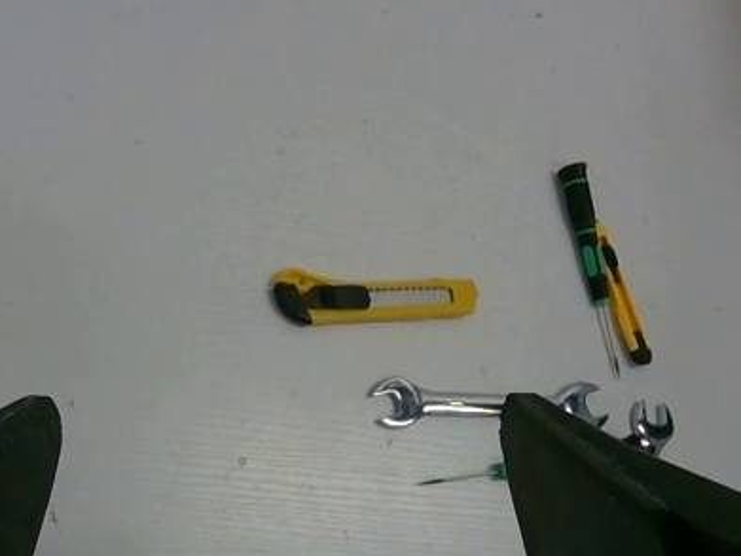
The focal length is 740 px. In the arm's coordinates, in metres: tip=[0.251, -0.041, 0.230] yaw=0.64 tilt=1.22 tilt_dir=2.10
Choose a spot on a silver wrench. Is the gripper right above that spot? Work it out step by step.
Silver wrench: at (412, 401)
Going straight down, the gripper lands at: (150, 504)
Error right in the picture: about 0.141 m
Error up in the picture: about 0.060 m
Picture right, in the arm's axes = (cos(yaw), sin(yaw)) = (cos(0.64), sin(0.64)) = (0.802, 0.597)
Picture up, in the arm's axes = (-sin(yaw), cos(yaw)) = (-0.597, 0.802)
Move = error right * picture right + error up * picture up = 0.141 * (0.802, 0.597) + 0.060 * (-0.597, 0.802) = (0.077, 0.132) m
Target = tip + move = (0.251, -0.041) + (0.077, 0.132) = (0.328, 0.091) m
Length of the move = sqrt(0.077^2 + 0.132^2) = 0.153 m
Lined up (within 0.02 m)? 0.153 >= 0.02, so no
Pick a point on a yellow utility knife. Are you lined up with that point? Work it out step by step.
Yellow utility knife: at (307, 298)
Going straight down, the gripper lands at: (150, 504)
Error right in the picture: about 0.077 m
Error up in the picture: about 0.111 m
Picture right, in the arm's axes = (cos(yaw), sin(yaw)) = (cos(0.64), sin(0.64)) = (0.802, 0.597)
Picture up, in the arm's axes = (-sin(yaw), cos(yaw)) = (-0.597, 0.802)
Move = error right * picture right + error up * picture up = 0.077 * (0.802, 0.597) + 0.111 * (-0.597, 0.802) = (-0.005, 0.135) m
Target = tip + move = (0.251, -0.041) + (-0.005, 0.135) = (0.246, 0.094) m
Length of the move = sqrt((-0.005)^2 + 0.135^2) = 0.135 m
Lined up (within 0.02 m)? 0.135 >= 0.02, so no
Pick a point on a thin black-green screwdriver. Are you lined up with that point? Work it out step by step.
Thin black-green screwdriver: at (573, 175)
Going straight down, the gripper lands at: (150, 504)
Error right in the picture: about 0.264 m
Error up in the picture: about 0.220 m
Picture right, in the arm's axes = (cos(yaw), sin(yaw)) = (cos(0.64), sin(0.64)) = (0.802, 0.597)
Picture up, in the arm's axes = (-sin(yaw), cos(yaw)) = (-0.597, 0.802)
Move = error right * picture right + error up * picture up = 0.264 * (0.802, 0.597) + 0.220 * (-0.597, 0.802) = (0.080, 0.334) m
Target = tip + move = (0.251, -0.041) + (0.080, 0.334) = (0.331, 0.293) m
Length of the move = sqrt(0.080^2 + 0.334^2) = 0.343 m
Lined up (within 0.02 m)? 0.343 >= 0.02, so no
